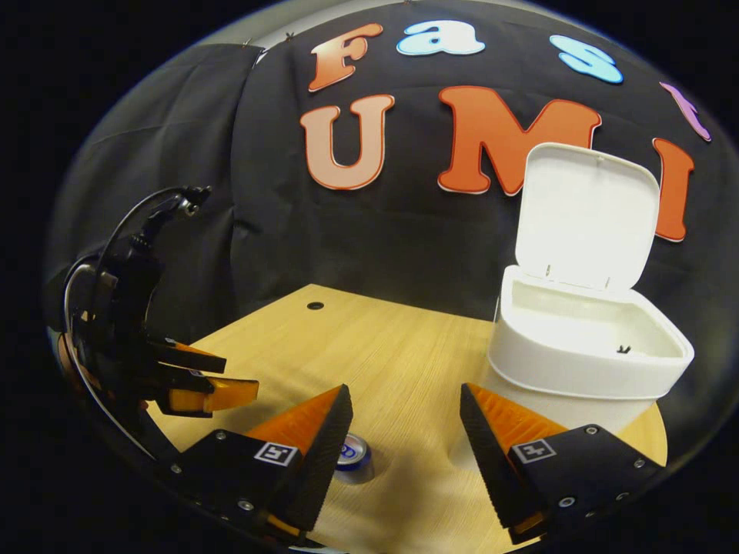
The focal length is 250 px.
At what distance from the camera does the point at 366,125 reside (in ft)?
1.661

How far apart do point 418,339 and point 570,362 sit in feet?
1.522

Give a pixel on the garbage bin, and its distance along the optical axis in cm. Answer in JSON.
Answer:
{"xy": [583, 362], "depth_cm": 10.5}

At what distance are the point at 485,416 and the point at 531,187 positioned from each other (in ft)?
0.911

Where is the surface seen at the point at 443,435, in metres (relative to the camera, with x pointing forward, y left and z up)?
(0.295, -0.105, -0.281)

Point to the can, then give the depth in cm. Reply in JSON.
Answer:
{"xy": [352, 453], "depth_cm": 21.5}

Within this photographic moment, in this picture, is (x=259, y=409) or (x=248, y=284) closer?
(x=259, y=409)

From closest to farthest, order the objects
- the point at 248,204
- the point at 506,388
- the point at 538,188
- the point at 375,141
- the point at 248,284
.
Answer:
the point at 506,388 → the point at 538,188 → the point at 375,141 → the point at 248,204 → the point at 248,284

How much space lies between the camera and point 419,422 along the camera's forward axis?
0.329 metres

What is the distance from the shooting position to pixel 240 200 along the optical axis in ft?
2.267

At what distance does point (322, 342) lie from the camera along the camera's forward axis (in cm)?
56.7

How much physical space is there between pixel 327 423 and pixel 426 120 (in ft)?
1.959

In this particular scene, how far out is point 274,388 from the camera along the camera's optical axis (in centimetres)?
40.8

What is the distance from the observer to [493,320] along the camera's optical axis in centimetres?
60.4

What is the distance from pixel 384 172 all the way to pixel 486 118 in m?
0.285

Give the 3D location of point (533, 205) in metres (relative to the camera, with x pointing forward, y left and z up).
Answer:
(0.236, -0.192, 0.101)

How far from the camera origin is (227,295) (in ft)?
2.498

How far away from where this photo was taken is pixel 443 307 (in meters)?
0.668

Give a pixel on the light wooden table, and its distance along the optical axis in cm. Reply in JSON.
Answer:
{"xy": [400, 353], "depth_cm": 51.7}

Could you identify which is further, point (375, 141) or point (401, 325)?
point (401, 325)
